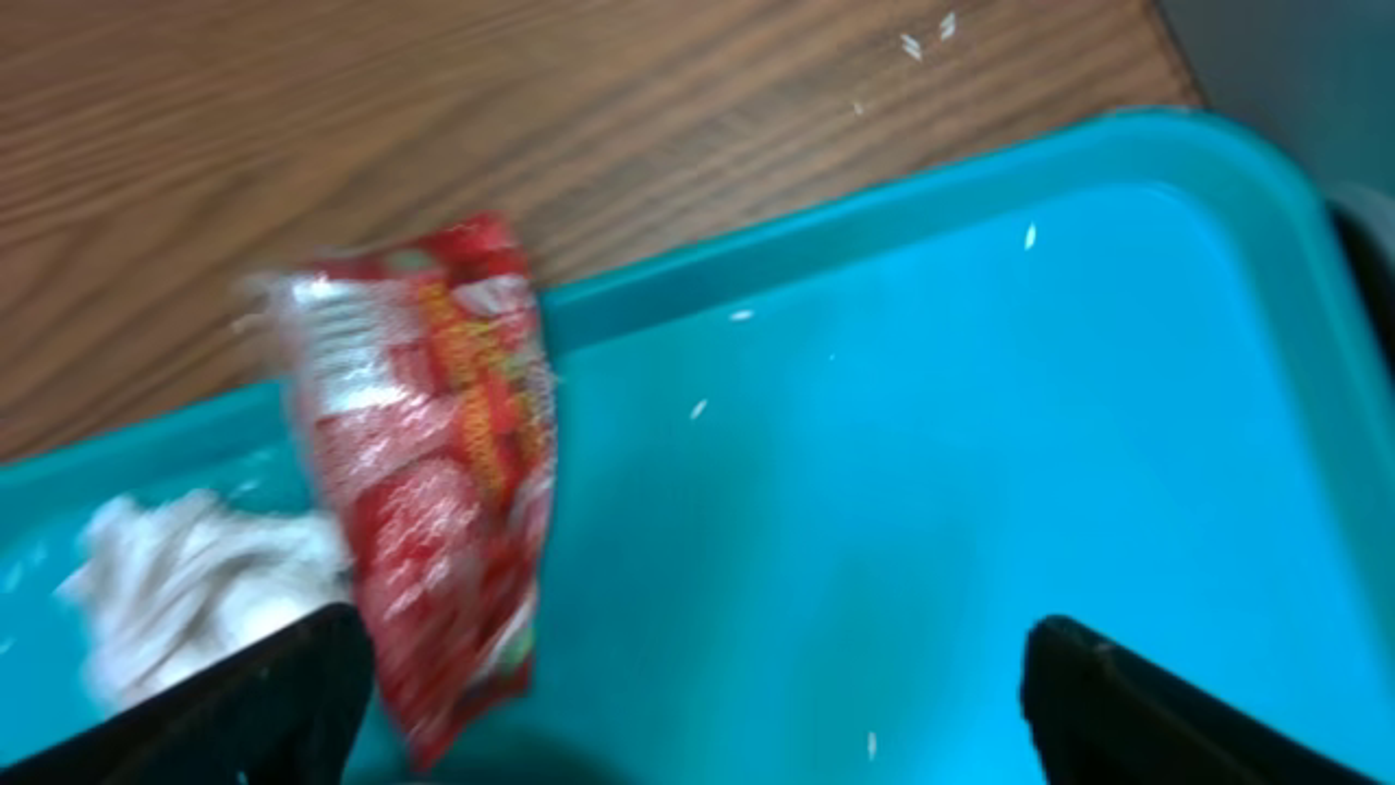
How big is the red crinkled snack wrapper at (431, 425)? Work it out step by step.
Actual span ~ 12.0 cm
Edge pixels: (385, 250), (503, 697)
Apparent span = sqrt((503 - 385)**2 + (697 - 250)**2) = 462 px
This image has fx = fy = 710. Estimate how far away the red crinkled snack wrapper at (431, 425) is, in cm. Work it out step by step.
Depth = focal length * actual span / apparent span = 710 * 12.0 / 462 = 18.4 cm
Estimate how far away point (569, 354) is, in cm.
21.1
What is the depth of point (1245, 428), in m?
0.207
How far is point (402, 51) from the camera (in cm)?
22.2
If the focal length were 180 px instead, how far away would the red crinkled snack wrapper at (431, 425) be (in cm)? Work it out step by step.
Depth = focal length * actual span / apparent span = 180 * 12.0 / 462 = 4.7 cm
